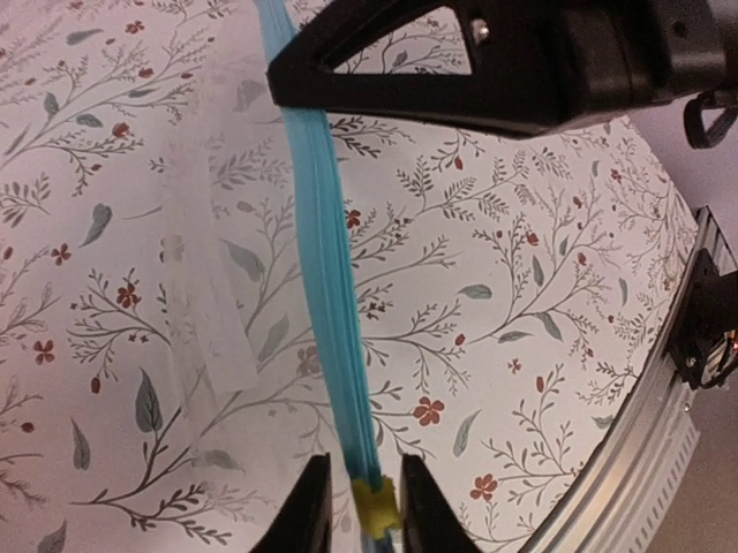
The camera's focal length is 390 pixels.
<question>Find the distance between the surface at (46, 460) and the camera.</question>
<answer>14 centimeters</answer>
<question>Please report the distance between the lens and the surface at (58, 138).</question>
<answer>19 centimeters</answer>
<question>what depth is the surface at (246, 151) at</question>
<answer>23 centimeters</answer>
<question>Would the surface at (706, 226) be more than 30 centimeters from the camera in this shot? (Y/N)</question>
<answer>Y</answer>
